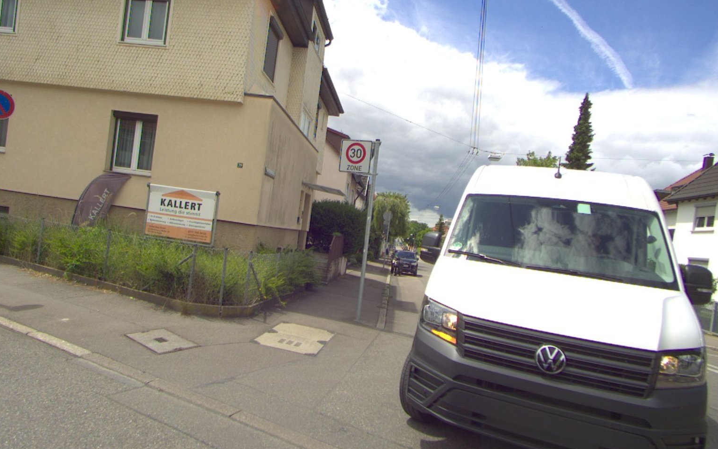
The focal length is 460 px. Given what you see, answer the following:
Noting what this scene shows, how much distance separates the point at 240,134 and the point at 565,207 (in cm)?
768

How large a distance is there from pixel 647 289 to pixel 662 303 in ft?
0.59

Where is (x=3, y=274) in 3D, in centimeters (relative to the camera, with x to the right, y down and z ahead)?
(-632, 85, 780)

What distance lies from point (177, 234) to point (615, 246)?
24.6 ft

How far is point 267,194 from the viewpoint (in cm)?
1077

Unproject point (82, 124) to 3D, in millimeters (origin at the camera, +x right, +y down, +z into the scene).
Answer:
(-6529, -2268, 10607)

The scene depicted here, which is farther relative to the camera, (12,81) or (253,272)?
(12,81)

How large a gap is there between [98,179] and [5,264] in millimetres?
2691

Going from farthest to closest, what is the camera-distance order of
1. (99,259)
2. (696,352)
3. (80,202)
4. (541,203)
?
(80,202) > (99,259) > (541,203) > (696,352)

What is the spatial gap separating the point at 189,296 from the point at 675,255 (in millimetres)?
5843

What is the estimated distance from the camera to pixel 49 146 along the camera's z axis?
35.1ft

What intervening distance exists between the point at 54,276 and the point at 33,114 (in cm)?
501

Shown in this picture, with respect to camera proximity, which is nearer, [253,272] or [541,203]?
[541,203]

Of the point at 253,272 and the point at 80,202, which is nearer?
the point at 253,272

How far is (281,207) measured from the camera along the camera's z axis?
40.1ft

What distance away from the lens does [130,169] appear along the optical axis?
10788 millimetres

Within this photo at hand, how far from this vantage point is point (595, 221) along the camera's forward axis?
5.28m

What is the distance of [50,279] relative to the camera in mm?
7666

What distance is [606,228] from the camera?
498 centimetres

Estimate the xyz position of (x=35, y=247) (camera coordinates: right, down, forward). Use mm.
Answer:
(-6162, 416, 8430)

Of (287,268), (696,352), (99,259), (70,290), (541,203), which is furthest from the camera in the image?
(287,268)

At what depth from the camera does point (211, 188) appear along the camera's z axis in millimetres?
10400

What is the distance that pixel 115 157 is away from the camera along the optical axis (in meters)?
10.8
